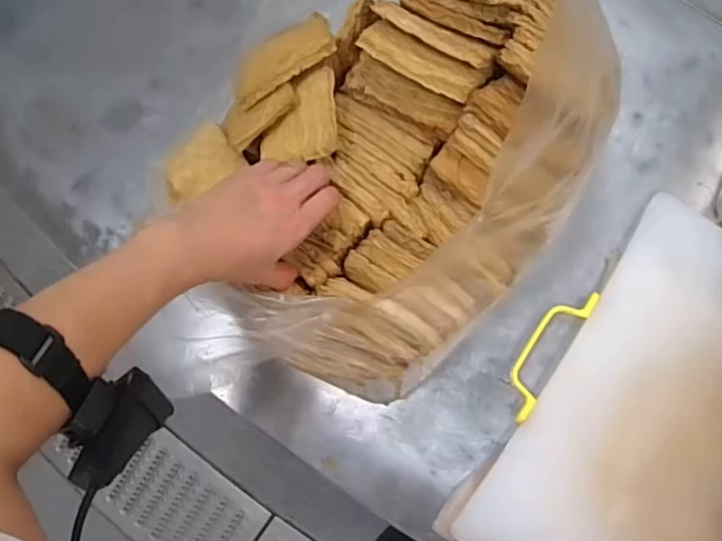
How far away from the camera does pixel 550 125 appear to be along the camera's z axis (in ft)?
1.106

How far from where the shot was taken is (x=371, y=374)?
46.1cm

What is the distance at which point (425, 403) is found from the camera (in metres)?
0.516

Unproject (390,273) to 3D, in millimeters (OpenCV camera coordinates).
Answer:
(23, 2, 475)

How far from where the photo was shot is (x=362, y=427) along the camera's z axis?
0.525 meters

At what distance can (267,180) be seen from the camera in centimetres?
43.5

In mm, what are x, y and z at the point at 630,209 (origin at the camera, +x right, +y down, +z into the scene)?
(243, -52, 520)

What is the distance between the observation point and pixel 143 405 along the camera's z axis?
331mm

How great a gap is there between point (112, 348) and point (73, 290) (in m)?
0.040

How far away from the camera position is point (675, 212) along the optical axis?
19.90 inches

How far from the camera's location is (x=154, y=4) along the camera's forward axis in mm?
624

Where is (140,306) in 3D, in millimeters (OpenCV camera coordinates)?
(-132, 24, 354)

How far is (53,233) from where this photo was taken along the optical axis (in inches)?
23.71

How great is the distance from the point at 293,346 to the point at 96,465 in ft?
0.635
